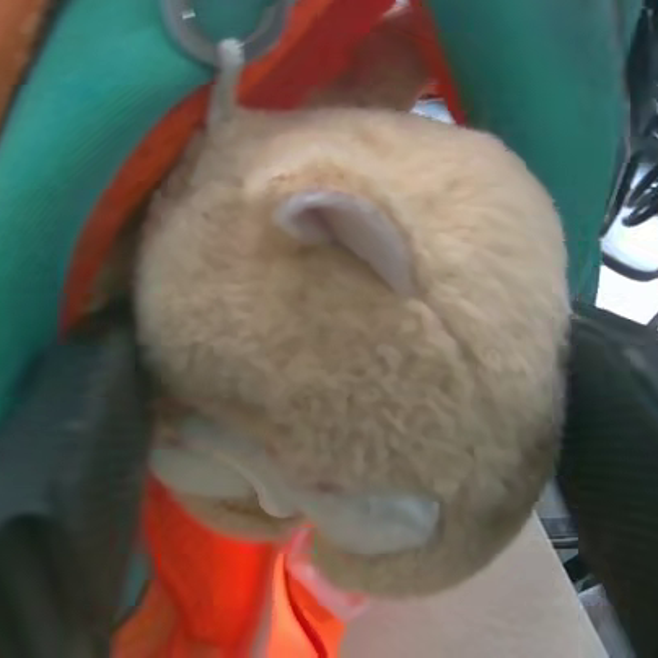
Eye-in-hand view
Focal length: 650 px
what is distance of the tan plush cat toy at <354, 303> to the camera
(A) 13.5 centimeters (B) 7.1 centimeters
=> (B)
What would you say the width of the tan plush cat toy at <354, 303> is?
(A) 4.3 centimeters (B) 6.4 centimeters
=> (B)
